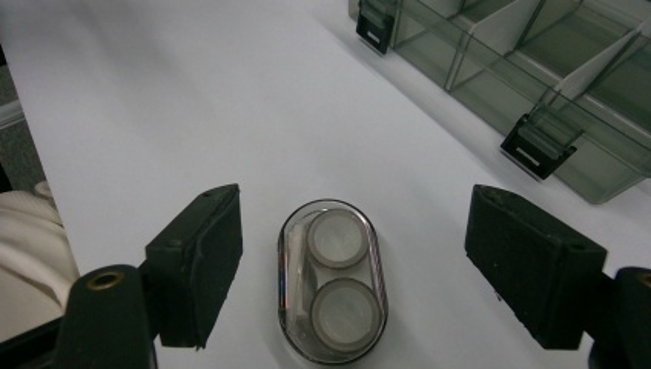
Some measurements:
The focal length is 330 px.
1. How far away from the viewer does the spot at (616,117) sit? In centimetres, please. Format: JSON
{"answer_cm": 18.5}
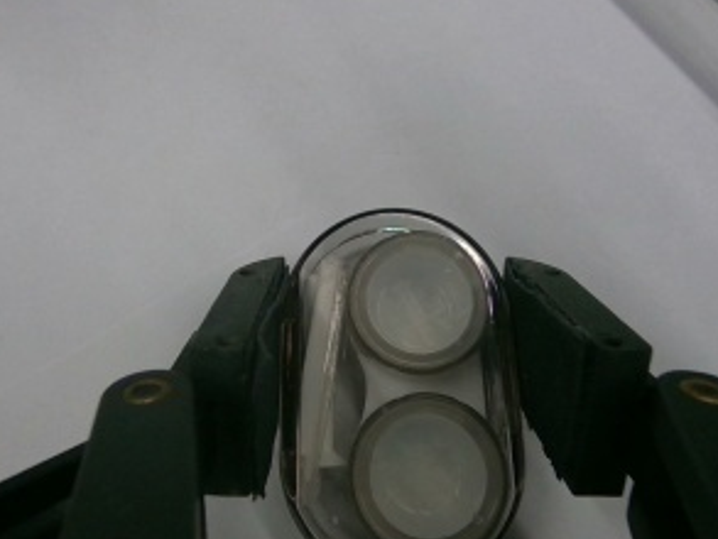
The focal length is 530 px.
2. How far away from the viewer does the spot at (635,158) sit? In centimetres, please. Format: JSON
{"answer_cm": 12.3}
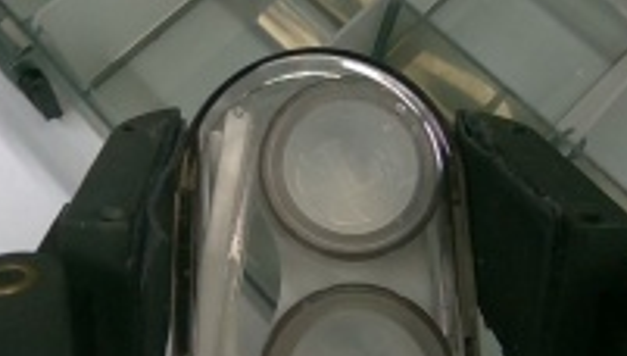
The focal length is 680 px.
3. How far away from the viewer does the spot at (291,285) sit? In centimetres, please. Format: JSON
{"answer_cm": 8.3}
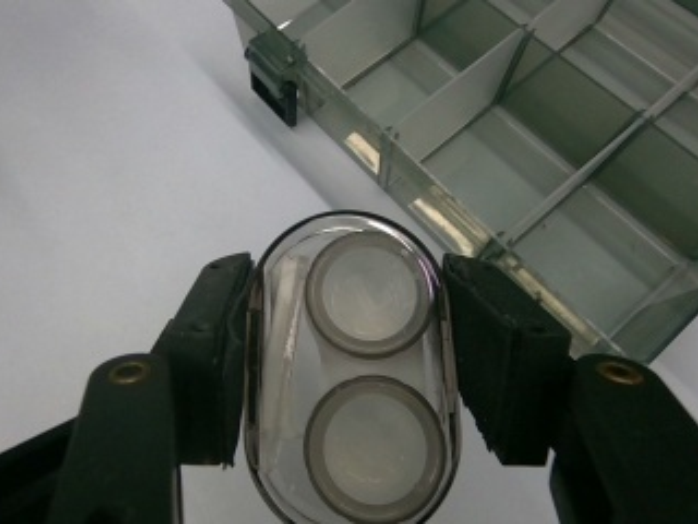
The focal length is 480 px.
4. How far away from the viewer does the spot at (241,474) sit? In centimetres, please. Format: JSON
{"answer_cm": 15.8}
